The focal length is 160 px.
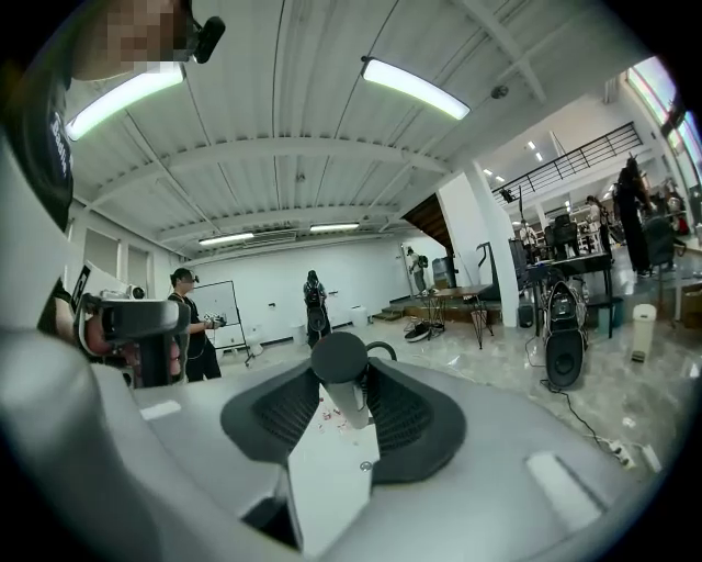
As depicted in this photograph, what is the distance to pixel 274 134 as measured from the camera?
56.94 inches

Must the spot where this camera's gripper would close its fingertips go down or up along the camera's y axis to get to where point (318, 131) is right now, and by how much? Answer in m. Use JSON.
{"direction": "up", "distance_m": 1.773}

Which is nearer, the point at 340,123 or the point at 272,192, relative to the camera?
the point at 340,123

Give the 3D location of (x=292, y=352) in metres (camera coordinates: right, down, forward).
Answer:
(-1.297, 1.733, 3.484)

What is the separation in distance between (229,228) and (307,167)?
246.2 cm

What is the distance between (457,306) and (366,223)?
3.02 metres

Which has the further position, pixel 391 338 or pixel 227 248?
pixel 227 248

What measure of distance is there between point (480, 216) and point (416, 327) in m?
2.52

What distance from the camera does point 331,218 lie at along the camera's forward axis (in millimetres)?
4109

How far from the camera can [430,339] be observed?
2502 millimetres

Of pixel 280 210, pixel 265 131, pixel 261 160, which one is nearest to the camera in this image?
pixel 265 131

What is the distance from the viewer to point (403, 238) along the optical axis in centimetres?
580.9

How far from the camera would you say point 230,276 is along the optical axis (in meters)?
4.09

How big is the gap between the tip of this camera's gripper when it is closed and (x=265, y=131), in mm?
2280

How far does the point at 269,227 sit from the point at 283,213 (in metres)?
0.85

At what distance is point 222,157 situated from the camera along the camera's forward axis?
1321 mm

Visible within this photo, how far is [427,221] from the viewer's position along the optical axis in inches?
168.29

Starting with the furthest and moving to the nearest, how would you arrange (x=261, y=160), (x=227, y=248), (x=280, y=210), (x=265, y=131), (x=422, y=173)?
1. (x=227, y=248)
2. (x=280, y=210)
3. (x=422, y=173)
4. (x=261, y=160)
5. (x=265, y=131)

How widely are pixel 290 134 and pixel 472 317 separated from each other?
3813mm

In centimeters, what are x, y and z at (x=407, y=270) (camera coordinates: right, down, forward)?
(210.6, -23.2, 580.2)

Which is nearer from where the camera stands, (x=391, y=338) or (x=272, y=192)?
(x=272, y=192)

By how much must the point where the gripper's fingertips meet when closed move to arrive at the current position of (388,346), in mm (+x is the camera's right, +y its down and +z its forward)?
(186, 261, 601)

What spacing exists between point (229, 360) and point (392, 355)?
14.033 ft

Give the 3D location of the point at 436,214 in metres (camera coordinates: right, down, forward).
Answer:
(2.278, -1.639, 3.919)

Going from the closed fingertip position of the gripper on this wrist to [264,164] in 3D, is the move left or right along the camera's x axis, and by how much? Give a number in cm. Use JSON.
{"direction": "left", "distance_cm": 113.5}

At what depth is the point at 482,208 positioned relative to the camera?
83.39 inches

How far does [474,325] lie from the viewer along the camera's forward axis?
7.841 ft
